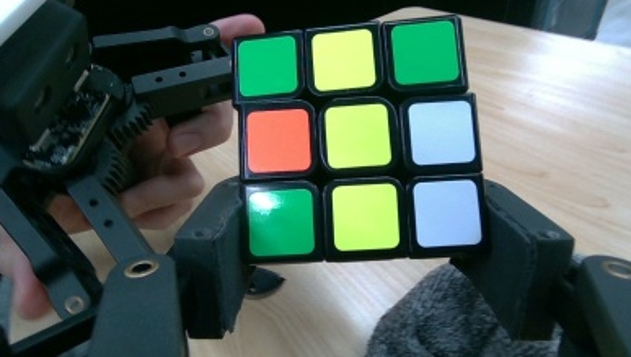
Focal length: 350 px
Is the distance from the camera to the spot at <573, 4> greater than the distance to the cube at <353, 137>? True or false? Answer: True.
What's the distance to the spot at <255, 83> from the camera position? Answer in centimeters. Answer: About 9 cm.
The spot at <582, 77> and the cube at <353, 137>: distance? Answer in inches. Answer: Somewhere around 15 in.
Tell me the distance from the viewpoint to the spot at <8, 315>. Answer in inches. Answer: Roughly 10 in.
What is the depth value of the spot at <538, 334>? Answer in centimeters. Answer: Approximately 7 cm.
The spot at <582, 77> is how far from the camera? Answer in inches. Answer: Its depth is about 13 in.
